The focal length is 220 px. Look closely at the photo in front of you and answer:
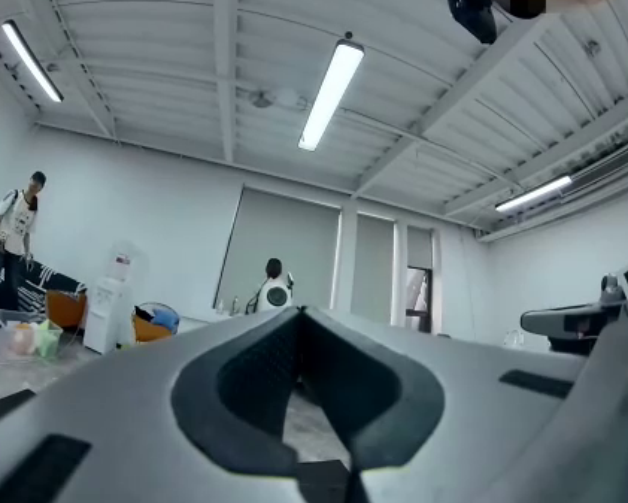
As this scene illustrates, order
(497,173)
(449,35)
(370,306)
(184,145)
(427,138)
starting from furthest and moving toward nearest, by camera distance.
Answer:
(370,306) > (184,145) > (497,173) > (427,138) > (449,35)

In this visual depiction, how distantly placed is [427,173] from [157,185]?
374.4 centimetres

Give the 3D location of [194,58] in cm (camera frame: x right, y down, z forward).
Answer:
(-104.7, -164.2, 134.2)

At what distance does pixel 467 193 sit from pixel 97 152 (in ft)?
18.988

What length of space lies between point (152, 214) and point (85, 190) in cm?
117.3

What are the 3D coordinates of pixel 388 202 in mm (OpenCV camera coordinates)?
(1148, -720, 3317)

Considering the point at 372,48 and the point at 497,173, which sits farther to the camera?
the point at 497,173

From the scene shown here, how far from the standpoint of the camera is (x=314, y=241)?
3.271 m

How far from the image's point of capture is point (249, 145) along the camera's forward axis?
259.1 cm

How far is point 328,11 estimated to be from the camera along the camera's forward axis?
0.963 meters

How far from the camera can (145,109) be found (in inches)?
76.94

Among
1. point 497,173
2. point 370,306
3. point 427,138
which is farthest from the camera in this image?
point 370,306

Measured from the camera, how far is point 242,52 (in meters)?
1.306

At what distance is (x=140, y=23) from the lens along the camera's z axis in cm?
90.9

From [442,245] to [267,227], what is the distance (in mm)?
3034

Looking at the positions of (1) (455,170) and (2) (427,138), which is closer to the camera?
(2) (427,138)

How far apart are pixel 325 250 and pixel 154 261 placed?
2.323 meters

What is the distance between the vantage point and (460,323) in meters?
3.700

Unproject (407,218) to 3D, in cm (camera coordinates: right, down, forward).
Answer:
(161.2, -51.7, 371.9)

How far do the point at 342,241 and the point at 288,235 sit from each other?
78.3cm

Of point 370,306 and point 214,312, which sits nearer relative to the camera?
point 214,312

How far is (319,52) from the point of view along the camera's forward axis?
130.1 centimetres

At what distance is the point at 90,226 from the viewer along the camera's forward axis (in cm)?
221.5
